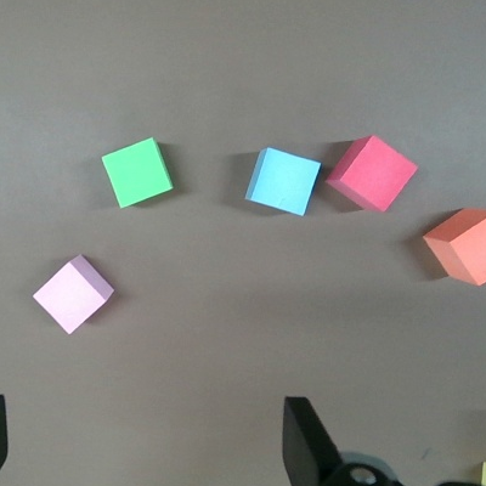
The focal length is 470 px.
> To get to the green cube located at (136, 168), must the pink cube located at (371, 174) move right or left in the picture?
left
> Is advancing the gripper 16 centimeters enough to take its fingertips past the green cube located at (136, 168)?
No
